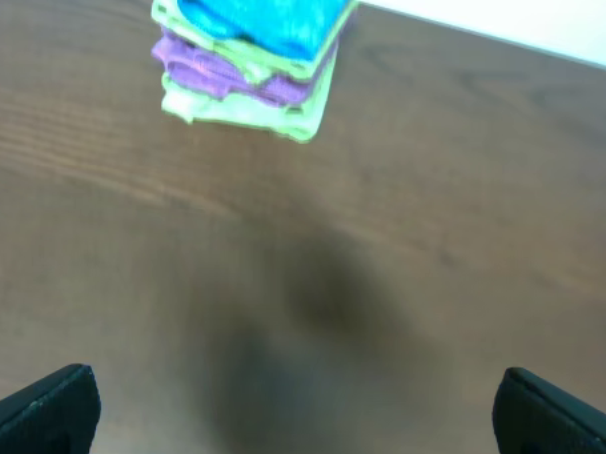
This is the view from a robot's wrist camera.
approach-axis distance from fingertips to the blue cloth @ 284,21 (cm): 28.0
